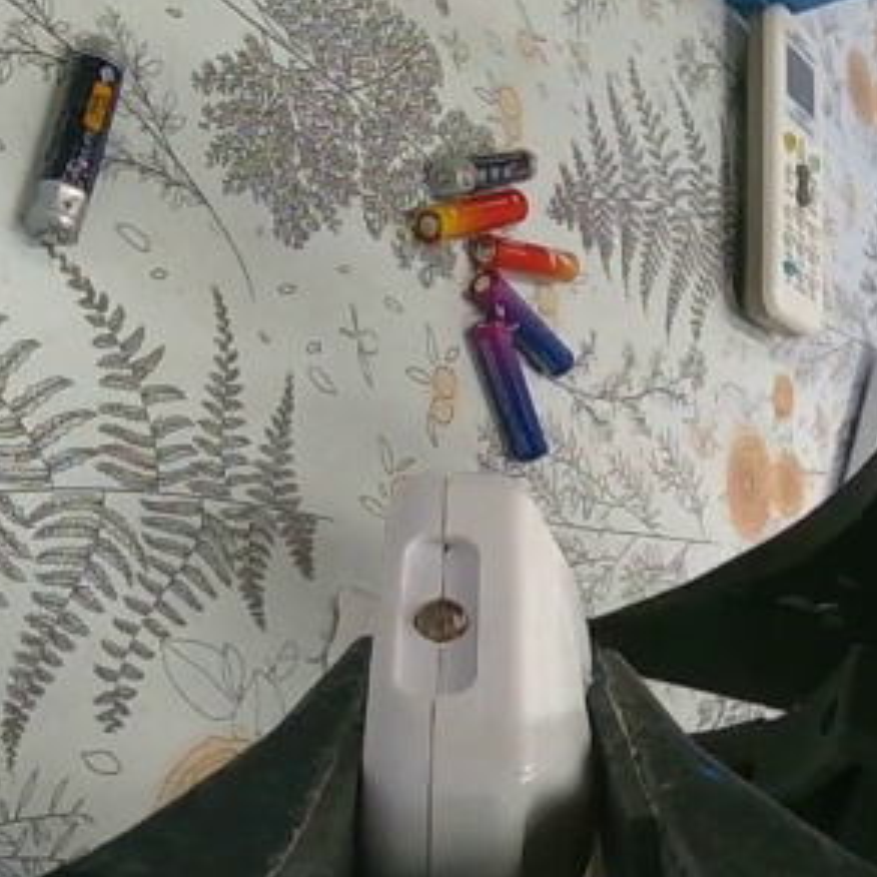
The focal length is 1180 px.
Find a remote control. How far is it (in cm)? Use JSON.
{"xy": [782, 205], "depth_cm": 46.7}
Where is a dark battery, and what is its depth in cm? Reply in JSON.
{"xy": [94, 76], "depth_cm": 23.2}
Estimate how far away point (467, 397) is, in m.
0.337
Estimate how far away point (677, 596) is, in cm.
29.4
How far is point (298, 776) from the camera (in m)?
0.099
